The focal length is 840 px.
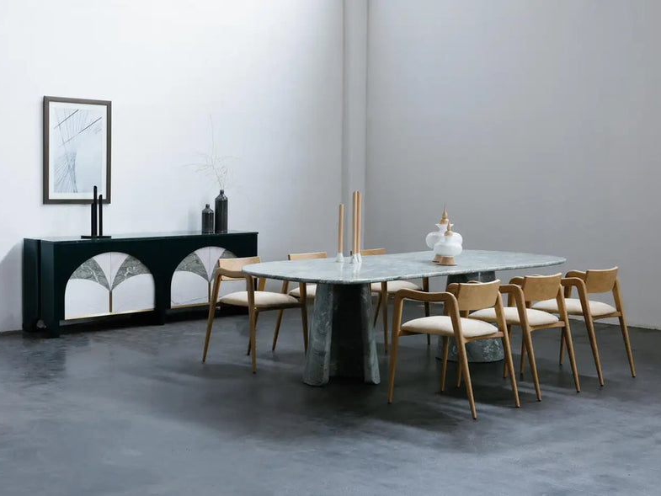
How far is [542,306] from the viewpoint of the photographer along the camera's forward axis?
5736 millimetres

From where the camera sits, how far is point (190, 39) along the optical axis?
816cm

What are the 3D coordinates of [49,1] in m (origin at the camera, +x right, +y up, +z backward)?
(-2.39, 2.10, -7.14)

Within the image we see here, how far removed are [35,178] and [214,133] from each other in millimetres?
1905

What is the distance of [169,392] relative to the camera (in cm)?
511

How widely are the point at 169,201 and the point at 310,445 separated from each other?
14.7 ft

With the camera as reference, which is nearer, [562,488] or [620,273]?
[562,488]

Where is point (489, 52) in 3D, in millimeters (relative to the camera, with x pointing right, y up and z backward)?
(1609, 1975, -8535)

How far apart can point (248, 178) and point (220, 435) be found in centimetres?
479

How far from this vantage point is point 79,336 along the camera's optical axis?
6871 millimetres

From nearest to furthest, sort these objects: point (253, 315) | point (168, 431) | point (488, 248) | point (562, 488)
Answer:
point (562, 488), point (168, 431), point (253, 315), point (488, 248)

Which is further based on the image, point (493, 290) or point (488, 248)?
point (488, 248)

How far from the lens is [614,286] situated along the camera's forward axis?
226 inches

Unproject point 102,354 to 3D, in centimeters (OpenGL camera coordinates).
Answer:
(-168, -78, -619)

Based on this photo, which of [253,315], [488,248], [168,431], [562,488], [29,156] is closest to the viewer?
[562,488]

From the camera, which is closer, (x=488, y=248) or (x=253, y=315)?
(x=253, y=315)

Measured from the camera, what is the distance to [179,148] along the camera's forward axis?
8117 mm

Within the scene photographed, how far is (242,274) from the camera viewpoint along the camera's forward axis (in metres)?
5.81

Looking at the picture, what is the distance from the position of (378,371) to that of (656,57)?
4.09m

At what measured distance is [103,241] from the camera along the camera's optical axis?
6994mm

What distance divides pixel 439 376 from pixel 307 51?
4.80 meters

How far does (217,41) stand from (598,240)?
415cm

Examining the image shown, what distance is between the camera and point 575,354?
641 centimetres
